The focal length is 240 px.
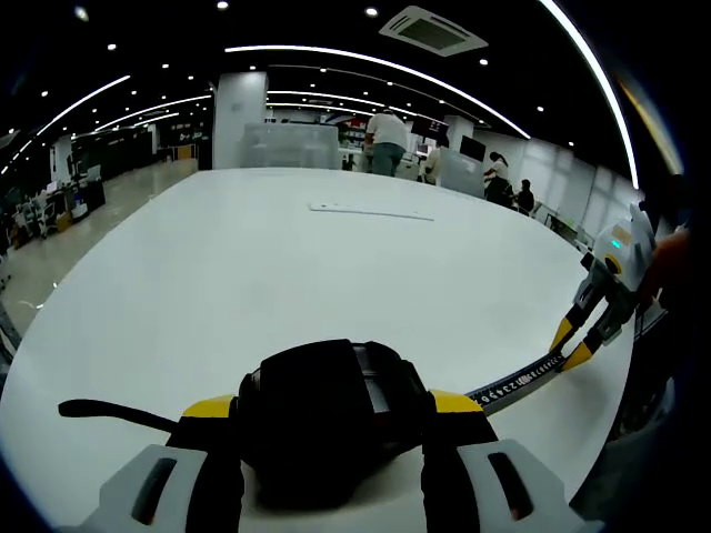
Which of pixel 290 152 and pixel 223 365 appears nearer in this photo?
pixel 223 365

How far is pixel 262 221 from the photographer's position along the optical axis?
0.38m

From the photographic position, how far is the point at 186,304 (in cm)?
19.6

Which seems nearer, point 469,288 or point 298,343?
point 298,343

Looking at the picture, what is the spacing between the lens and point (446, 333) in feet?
0.70

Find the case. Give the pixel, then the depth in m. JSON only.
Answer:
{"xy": [330, 412], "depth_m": 0.069}

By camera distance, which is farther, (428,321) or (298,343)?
(428,321)

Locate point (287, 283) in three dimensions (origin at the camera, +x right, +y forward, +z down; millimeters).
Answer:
(-59, 247, 3)

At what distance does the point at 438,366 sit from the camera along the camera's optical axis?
7.07 inches

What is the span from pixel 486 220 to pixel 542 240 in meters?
0.34

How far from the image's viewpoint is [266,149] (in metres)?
0.99

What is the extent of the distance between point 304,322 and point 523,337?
25.7cm

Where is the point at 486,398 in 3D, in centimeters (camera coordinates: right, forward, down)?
(11.9, 15.1, 9.7)

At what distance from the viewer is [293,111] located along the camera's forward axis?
5.13 meters

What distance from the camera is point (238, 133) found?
378.9 centimetres

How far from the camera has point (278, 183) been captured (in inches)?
24.52

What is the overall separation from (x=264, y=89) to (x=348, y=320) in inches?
220.71

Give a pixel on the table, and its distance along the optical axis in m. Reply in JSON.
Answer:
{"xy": [322, 267], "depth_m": 0.284}

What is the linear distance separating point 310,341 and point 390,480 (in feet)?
0.41
